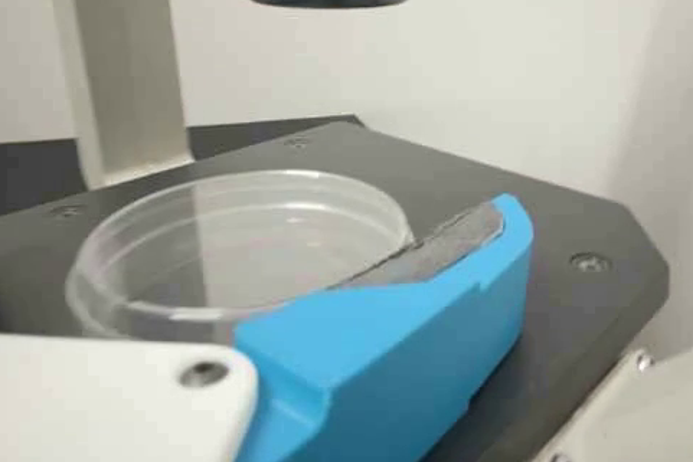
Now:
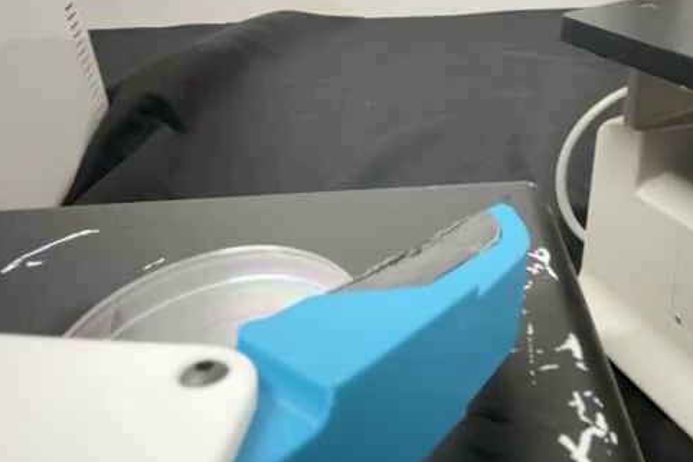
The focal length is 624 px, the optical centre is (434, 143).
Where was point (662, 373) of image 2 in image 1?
out of view
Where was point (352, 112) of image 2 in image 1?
out of view
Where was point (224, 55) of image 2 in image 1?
out of view
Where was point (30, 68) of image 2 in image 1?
out of view
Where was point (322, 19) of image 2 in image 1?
out of view
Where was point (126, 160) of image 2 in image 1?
out of view
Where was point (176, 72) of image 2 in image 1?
out of view
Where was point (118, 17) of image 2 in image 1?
out of view
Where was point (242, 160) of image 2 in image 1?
out of view
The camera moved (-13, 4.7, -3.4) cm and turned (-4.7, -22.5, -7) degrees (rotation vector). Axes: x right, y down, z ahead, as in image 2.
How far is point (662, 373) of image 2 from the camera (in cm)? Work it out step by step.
Same point in image 1: out of view, so can't triangulate
Depth by eye ≈ 29.9 cm
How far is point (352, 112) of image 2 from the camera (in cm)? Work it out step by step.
Same point in image 1: out of view, so can't triangulate
Depth by eye ≈ 66.3 cm
